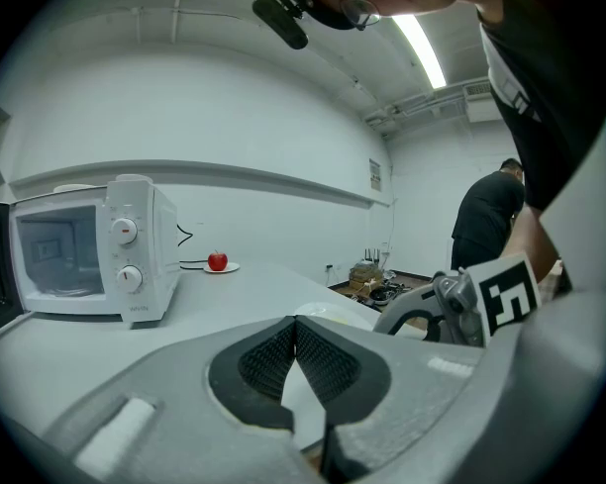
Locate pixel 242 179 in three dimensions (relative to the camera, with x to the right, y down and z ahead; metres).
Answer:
(-0.599, -0.621, 1.355)

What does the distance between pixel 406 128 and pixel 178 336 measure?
13.678 ft

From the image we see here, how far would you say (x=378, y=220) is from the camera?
278.3cm

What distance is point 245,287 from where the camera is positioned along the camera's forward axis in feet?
1.380

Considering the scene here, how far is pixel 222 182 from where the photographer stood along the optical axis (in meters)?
1.249

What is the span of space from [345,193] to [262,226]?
1343 millimetres

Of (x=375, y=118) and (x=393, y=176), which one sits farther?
(x=393, y=176)

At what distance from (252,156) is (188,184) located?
2.063 feet

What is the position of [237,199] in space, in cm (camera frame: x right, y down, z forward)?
(-63.4, -41.5, 134.5)

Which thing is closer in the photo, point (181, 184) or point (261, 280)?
point (261, 280)

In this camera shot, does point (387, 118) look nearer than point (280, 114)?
No

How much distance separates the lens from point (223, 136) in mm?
1075

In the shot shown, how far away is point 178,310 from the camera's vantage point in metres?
0.253

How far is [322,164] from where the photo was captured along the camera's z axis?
1.748 m

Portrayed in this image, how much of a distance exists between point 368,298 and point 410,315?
1.942 meters

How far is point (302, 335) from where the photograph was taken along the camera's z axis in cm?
9.1

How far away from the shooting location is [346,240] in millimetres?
2314

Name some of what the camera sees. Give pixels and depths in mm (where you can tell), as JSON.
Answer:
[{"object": "white boxy microwave", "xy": [92, 249]}, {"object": "small white dish", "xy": [228, 268], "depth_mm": 577}]
